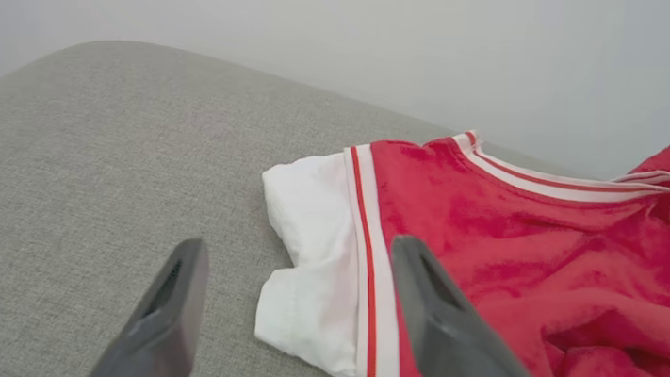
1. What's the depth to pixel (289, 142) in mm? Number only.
357
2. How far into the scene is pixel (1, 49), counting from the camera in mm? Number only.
698
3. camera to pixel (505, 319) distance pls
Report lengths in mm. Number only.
192
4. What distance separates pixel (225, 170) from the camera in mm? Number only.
307
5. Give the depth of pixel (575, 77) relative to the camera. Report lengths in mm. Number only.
619
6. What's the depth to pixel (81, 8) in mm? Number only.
650
